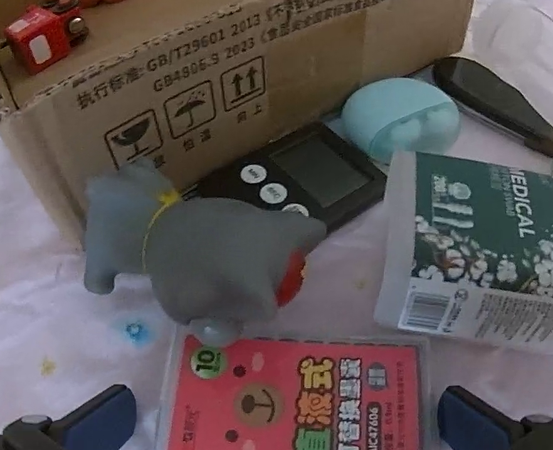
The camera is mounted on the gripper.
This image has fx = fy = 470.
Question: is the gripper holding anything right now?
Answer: no, it's not holding anything

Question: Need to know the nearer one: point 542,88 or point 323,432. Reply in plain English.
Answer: It looks like point 323,432 is nearer.

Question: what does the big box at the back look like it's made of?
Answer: brown cardboard

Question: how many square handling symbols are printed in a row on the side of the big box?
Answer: three

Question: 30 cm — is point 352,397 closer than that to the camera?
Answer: yes

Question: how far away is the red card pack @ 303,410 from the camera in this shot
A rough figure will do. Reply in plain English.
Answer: Around 13 cm.

